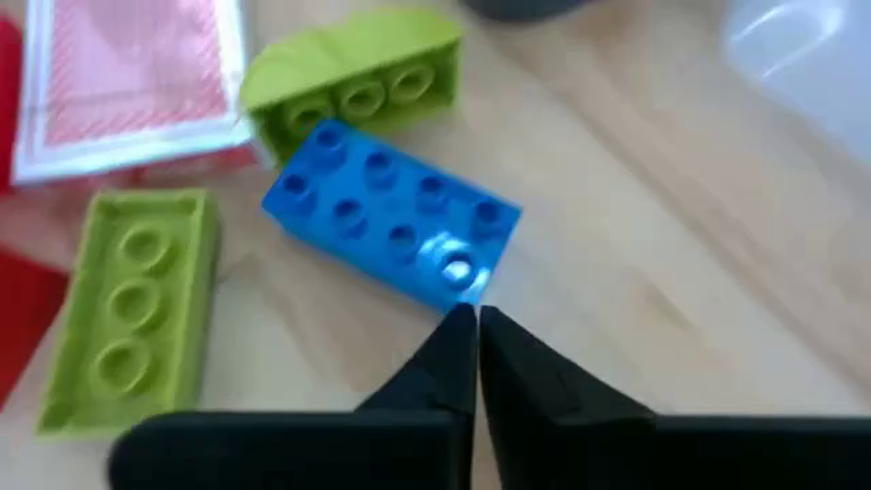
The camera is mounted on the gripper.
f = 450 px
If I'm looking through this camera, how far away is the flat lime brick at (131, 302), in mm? 118 mm
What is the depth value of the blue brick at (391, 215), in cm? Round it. 12 cm
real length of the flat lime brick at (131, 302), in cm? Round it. 6 cm
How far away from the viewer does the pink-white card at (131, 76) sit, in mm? 134 mm
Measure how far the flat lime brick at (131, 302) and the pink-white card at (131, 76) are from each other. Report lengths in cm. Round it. 7 cm
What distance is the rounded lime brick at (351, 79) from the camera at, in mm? 130 mm
